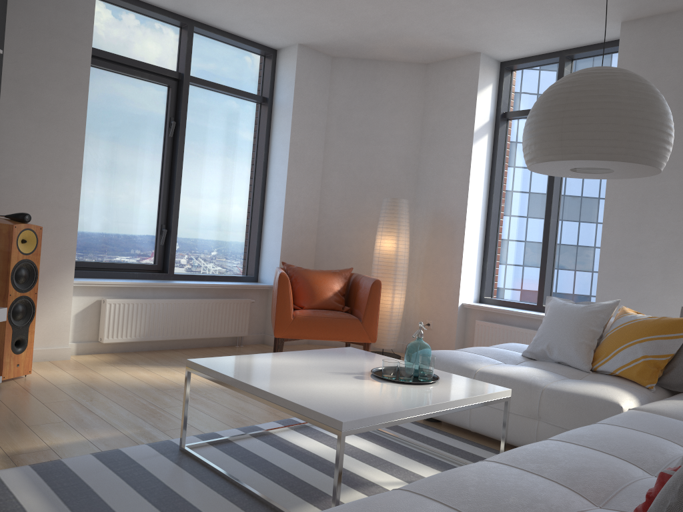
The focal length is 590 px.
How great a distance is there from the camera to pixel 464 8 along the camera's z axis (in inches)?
184

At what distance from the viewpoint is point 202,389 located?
4.01 metres

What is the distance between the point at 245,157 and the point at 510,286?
2.95 meters

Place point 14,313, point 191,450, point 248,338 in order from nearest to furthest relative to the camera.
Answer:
point 191,450
point 14,313
point 248,338

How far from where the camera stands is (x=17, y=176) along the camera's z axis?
4.21 meters

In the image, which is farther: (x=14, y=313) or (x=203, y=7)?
(x=203, y=7)

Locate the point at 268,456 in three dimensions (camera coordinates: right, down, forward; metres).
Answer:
(-0.35, 0.96, 2.83)

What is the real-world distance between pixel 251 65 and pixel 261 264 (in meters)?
2.03

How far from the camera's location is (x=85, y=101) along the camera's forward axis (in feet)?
14.7

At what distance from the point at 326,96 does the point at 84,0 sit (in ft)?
8.07

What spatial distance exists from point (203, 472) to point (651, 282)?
353 centimetres

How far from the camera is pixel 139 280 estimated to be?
514 centimetres

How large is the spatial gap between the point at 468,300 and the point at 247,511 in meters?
3.91

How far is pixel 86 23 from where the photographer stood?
4.46 metres

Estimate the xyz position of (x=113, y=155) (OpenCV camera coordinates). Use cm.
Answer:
(-198, -87, 513)

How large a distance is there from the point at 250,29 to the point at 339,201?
1.87 m

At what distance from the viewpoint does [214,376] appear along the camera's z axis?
8.63ft

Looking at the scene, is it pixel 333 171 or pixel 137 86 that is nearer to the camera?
pixel 137 86

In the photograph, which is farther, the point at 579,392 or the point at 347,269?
the point at 347,269

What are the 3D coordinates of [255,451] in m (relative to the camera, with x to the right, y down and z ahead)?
(-0.42, 0.95, 2.88)

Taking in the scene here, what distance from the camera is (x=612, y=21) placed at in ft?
15.3

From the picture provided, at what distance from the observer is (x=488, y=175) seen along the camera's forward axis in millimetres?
5859

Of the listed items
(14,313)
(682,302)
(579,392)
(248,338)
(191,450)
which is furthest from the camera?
(248,338)
